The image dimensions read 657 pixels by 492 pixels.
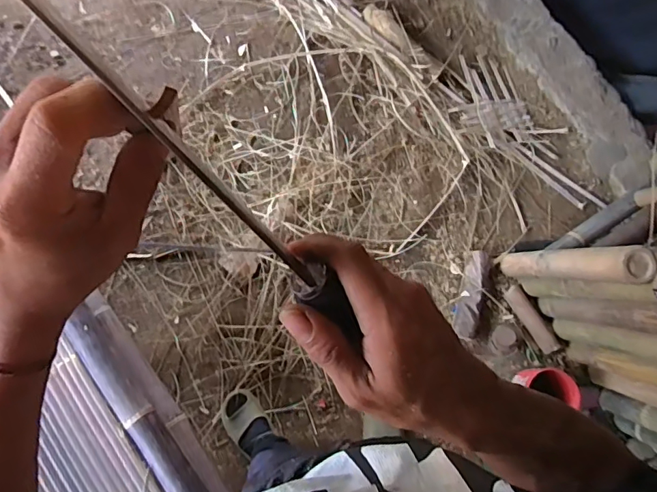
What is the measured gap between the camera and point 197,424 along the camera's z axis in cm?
139.5

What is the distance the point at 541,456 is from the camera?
32.3 centimetres

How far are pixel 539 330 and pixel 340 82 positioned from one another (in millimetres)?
1034

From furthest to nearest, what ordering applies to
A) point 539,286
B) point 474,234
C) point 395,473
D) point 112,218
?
1. point 474,234
2. point 539,286
3. point 395,473
4. point 112,218

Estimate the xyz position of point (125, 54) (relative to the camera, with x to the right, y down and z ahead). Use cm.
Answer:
(-70.5, -66.8, 174.8)

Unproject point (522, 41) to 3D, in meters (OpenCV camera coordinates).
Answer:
(0.681, -0.715, 1.654)

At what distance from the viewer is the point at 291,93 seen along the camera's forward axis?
1.68 meters

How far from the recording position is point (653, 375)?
106.1 centimetres

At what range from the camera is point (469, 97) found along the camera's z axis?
161.0 centimetres

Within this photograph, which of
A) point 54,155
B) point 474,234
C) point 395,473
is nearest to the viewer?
point 54,155

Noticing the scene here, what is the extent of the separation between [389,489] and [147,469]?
2.650 feet

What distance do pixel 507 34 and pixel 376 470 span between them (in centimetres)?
165.1

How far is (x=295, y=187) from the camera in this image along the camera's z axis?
155.2cm

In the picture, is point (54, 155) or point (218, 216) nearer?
point (54, 155)

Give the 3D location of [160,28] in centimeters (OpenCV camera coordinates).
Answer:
(-59.2, -77.3, 177.1)

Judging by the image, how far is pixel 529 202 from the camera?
1.53m

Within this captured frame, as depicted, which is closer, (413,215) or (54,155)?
(54,155)

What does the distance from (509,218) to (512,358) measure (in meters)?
0.45

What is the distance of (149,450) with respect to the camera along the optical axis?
3.519 ft

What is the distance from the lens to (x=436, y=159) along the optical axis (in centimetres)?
159.1

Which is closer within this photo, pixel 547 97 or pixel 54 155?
pixel 54 155

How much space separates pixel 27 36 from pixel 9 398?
1.88 m

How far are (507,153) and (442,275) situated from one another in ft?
1.54
